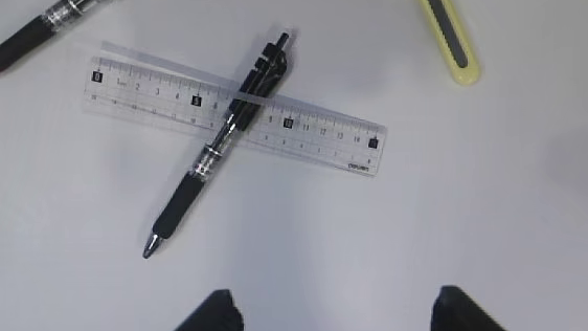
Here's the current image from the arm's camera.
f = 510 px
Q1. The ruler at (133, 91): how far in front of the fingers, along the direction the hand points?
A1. 7 inches along the approach axis.

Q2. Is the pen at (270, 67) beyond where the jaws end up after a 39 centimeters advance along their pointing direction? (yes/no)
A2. No

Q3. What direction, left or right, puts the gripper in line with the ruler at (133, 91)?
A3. Pretty sure it's left.

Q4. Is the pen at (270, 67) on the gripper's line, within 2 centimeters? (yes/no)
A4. No

